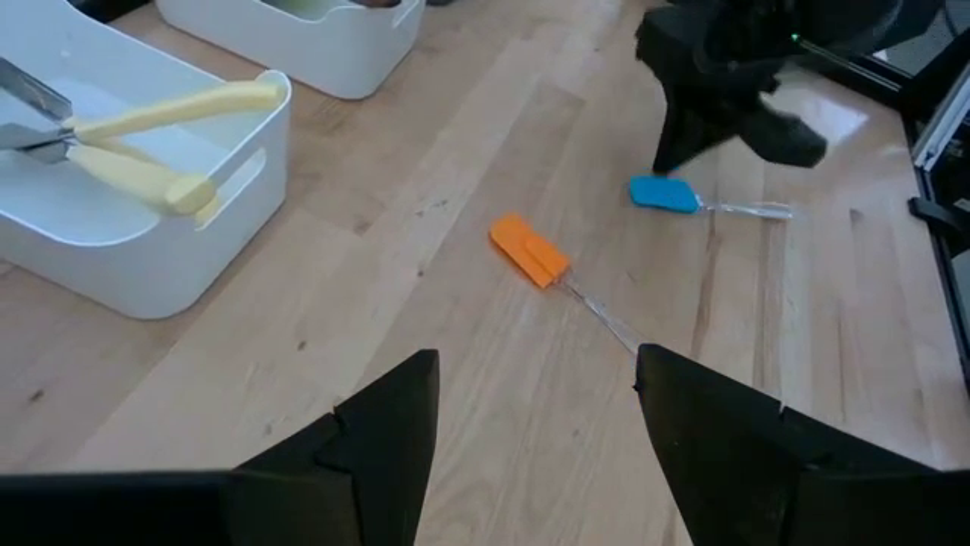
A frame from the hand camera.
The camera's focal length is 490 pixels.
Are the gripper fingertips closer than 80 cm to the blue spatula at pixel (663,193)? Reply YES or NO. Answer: YES
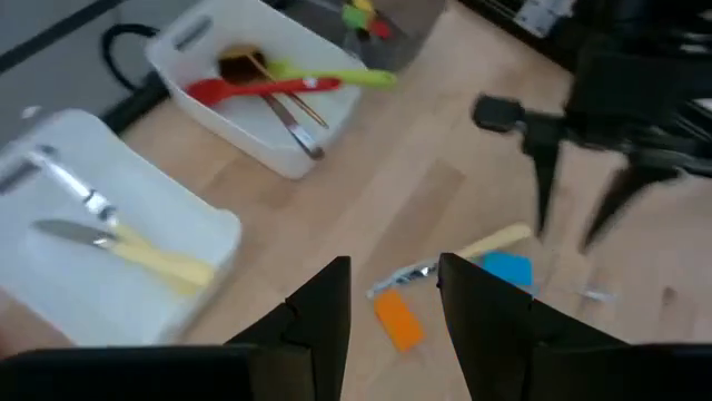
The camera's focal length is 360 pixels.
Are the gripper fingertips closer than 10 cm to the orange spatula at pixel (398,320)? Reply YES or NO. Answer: NO
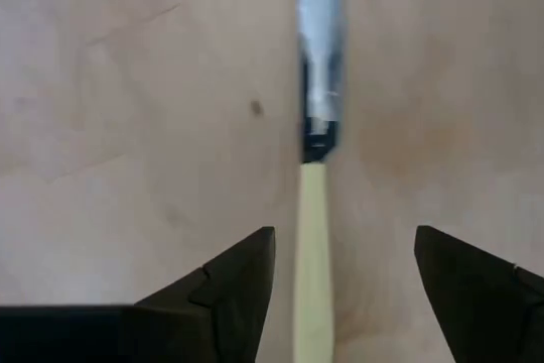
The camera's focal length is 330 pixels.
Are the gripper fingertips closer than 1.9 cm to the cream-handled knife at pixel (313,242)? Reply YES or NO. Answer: NO
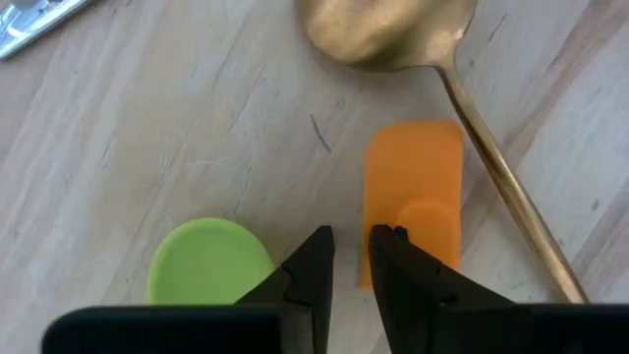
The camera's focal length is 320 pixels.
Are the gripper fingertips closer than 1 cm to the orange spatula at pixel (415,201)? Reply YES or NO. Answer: NO
